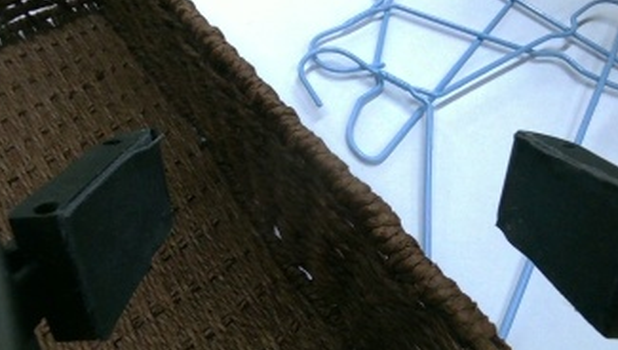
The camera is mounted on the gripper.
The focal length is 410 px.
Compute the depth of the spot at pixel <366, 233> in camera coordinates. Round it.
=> approximately 12 centimeters
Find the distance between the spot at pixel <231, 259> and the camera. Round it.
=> approximately 23 centimeters
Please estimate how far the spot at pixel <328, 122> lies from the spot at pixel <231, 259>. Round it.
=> approximately 12 centimeters
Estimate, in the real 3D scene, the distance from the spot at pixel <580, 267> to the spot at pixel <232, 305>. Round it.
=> approximately 18 centimeters
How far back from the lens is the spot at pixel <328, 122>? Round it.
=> approximately 29 centimeters
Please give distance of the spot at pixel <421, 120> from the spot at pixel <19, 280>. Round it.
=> approximately 27 centimeters
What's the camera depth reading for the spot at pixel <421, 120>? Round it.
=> approximately 30 centimeters
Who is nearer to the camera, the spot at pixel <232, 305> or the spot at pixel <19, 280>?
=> the spot at pixel <19, 280>
